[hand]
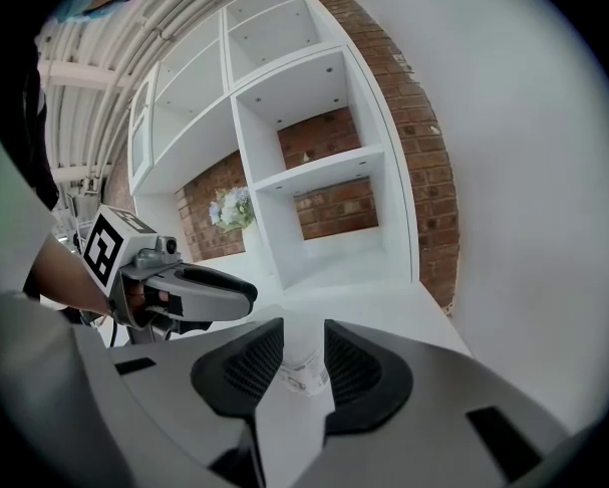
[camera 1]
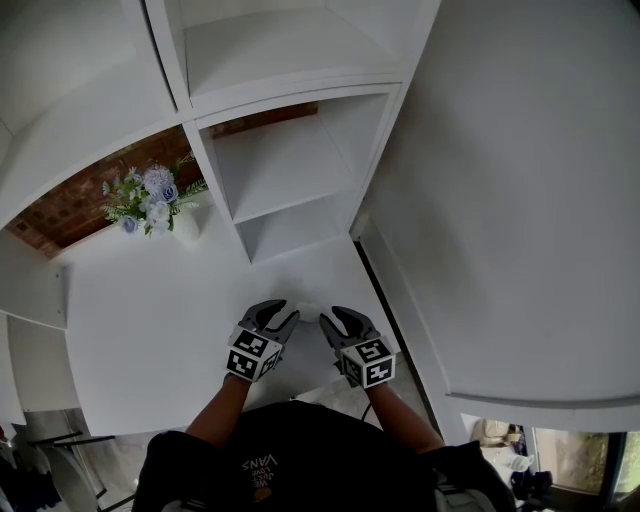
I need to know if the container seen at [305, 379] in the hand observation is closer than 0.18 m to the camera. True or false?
True.
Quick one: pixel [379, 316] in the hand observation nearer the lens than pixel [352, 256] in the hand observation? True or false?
True.
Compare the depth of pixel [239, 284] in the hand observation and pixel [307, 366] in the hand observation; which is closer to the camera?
Pixel [307, 366] in the hand observation.
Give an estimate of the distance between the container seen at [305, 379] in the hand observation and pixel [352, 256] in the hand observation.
~0.380 m.
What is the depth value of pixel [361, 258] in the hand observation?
~0.416 m.
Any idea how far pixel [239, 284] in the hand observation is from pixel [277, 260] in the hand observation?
~0.149 m.
